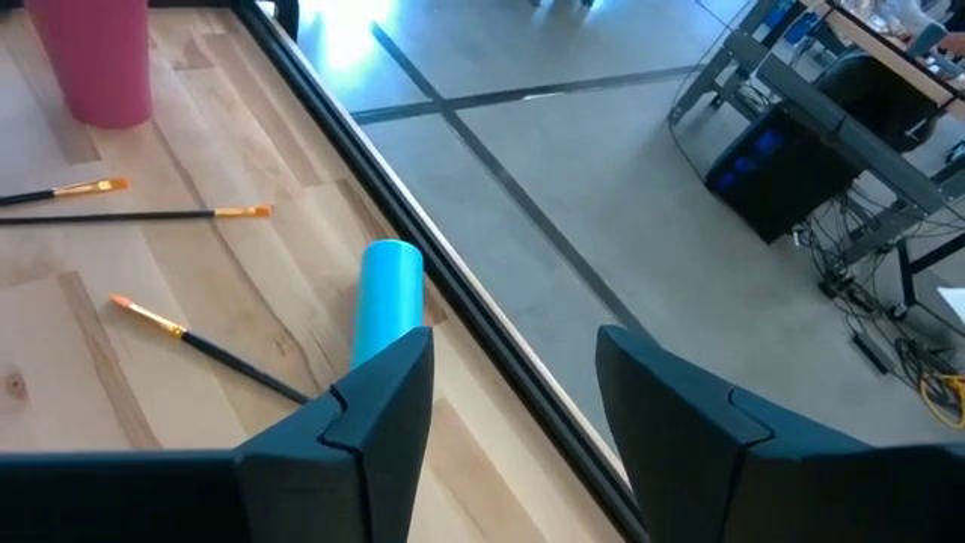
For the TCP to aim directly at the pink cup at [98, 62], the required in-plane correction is 29.4 centimeters left and 7.1 centimeters up.
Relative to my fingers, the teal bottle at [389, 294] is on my left.
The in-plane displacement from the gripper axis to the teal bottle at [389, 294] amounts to 7.7 centimeters left and 8.8 centimeters down.
